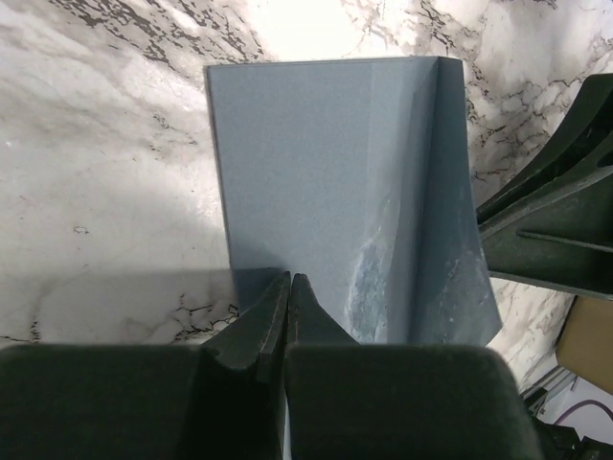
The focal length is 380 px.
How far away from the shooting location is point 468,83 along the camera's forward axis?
7.52 inches

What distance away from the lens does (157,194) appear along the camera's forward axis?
4.36 inches

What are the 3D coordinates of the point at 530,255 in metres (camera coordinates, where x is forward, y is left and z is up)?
(0.177, -0.105, -0.010)

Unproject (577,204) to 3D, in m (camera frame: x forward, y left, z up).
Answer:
(0.167, -0.121, 0.014)

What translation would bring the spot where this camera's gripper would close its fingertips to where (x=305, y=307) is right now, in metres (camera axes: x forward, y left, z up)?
(-0.044, -0.005, -0.001)

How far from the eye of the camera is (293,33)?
12.1cm

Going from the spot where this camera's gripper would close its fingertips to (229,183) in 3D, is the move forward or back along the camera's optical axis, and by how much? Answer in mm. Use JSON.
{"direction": "back", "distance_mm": 26}

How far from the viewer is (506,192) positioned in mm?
188

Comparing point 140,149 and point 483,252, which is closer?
point 140,149

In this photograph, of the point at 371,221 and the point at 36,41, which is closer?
the point at 36,41

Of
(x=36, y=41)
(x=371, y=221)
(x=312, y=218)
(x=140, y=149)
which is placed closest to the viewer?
(x=36, y=41)

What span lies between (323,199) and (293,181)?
0.058ft

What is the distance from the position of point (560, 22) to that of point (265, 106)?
0.729 feet

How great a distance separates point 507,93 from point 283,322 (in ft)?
0.662

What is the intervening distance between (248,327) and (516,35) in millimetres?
217

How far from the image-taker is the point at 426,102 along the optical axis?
17.1 centimetres

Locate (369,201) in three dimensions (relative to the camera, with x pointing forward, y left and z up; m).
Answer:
(0.169, -0.027, 0.015)

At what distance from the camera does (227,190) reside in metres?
0.123

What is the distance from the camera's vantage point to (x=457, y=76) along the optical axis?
16.6cm

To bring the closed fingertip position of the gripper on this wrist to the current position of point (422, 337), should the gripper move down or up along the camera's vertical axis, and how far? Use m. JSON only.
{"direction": "down", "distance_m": 0.040}

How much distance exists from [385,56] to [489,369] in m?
0.143

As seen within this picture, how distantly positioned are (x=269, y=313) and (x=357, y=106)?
3.53 inches

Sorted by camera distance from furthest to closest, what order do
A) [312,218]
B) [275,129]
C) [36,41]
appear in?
1. [312,218]
2. [275,129]
3. [36,41]

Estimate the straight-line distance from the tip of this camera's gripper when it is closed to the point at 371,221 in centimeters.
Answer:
4.9

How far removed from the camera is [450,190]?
0.180 metres

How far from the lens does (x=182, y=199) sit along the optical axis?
116 mm
